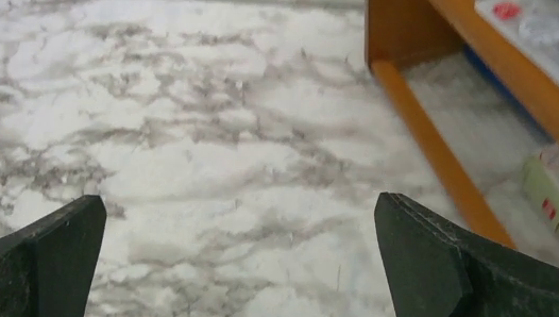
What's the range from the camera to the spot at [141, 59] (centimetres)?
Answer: 55.3
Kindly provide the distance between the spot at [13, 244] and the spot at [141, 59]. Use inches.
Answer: 19.3
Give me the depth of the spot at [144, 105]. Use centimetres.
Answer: 50.2
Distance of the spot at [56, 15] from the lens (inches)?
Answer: 25.4
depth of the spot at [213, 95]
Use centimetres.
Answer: 49.6
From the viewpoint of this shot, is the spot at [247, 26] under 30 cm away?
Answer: no
